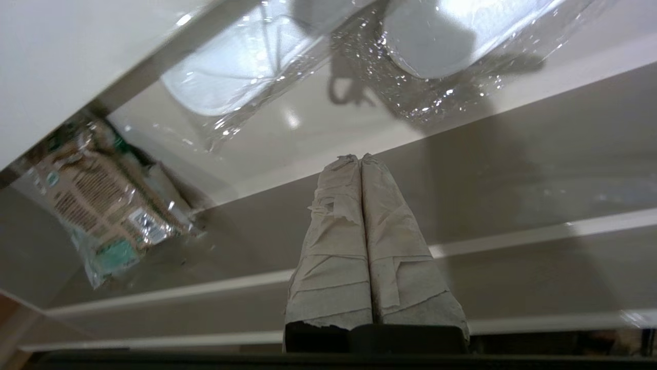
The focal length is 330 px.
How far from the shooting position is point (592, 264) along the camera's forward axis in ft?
0.658

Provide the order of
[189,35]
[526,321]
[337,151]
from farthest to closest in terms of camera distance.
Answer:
1. [337,151]
2. [189,35]
3. [526,321]

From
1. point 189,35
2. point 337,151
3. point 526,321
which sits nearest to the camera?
point 526,321

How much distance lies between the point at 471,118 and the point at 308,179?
202 mm

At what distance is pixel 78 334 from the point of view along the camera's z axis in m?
0.501

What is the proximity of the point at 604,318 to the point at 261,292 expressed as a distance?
28.0cm

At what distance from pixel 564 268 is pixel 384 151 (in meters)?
0.205

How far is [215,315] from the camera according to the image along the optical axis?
36.0 centimetres

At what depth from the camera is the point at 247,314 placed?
1.102 feet

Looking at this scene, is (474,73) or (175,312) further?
(175,312)

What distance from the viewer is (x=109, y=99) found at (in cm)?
40.8

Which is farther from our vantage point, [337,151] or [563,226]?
[337,151]

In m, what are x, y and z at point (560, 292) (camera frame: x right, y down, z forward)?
(0.141, 0.065, 0.200)

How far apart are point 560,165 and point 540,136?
32mm

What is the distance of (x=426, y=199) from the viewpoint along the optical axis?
0.985 ft

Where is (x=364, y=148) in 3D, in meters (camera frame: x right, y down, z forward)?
(0.039, -0.042, 0.376)

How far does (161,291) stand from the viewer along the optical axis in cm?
44.9

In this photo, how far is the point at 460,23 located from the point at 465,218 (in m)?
0.151

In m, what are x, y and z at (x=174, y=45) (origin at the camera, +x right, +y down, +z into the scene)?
(-0.139, -0.124, 0.293)

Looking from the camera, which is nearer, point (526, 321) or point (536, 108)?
point (526, 321)

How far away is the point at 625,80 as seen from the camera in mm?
257

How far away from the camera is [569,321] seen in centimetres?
19.1
